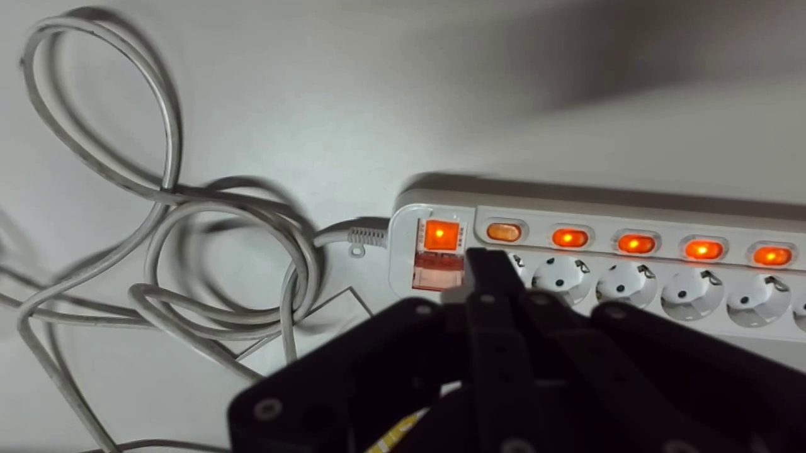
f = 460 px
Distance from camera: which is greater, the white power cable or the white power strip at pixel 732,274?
The white power cable.
